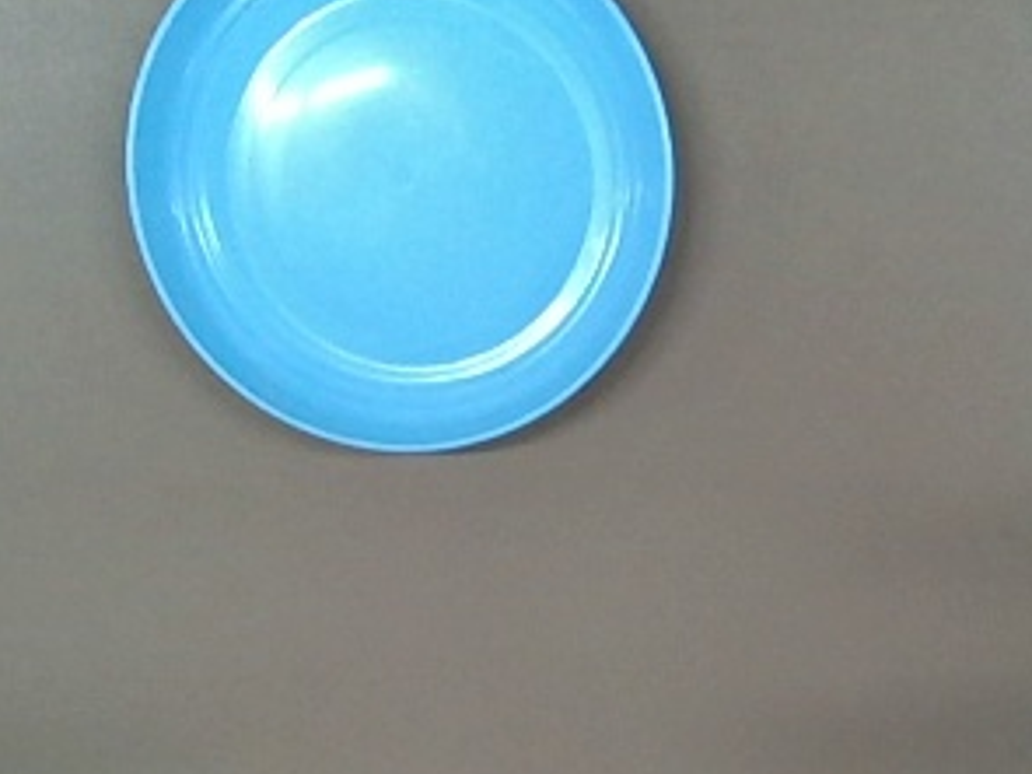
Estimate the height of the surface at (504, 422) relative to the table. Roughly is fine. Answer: It's 21 millimetres up.
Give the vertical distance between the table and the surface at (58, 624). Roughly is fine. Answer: Its height is 0 millimetres.
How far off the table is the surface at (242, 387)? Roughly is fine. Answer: It's 21 millimetres up.
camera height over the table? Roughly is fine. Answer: The camera is at 531 millimetres.
